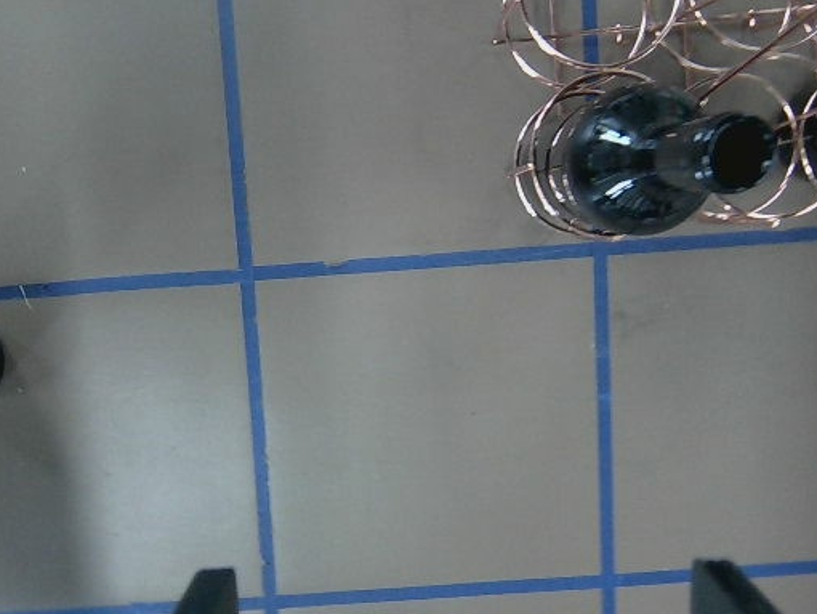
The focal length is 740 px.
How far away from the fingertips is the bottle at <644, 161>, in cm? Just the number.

21.5

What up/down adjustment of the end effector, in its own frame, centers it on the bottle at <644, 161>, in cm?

10.6 up

